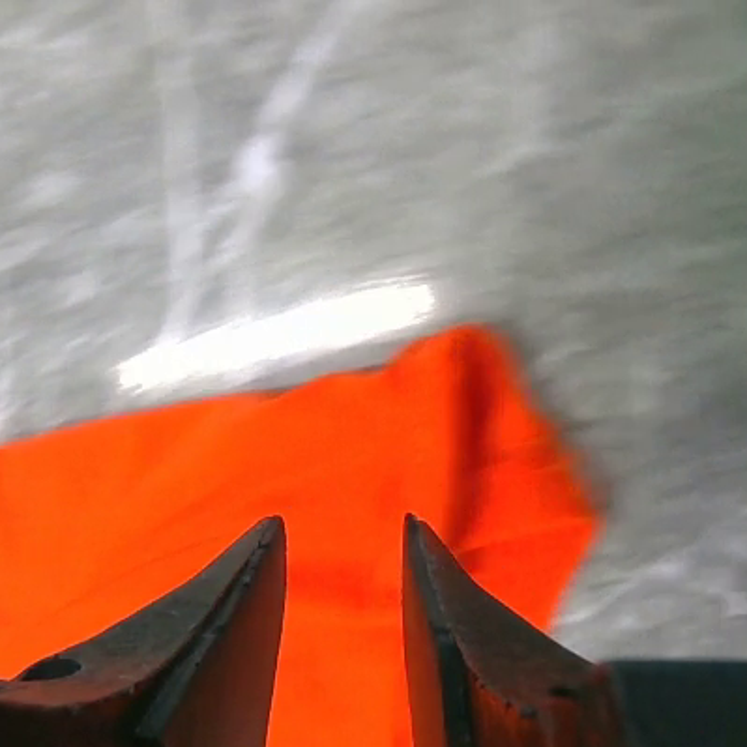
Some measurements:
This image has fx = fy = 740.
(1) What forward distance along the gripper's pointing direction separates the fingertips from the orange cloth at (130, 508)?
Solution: 6.3 centimeters along the approach axis.
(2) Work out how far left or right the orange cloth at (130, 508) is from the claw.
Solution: Roughly 7.6 centimeters to the left.
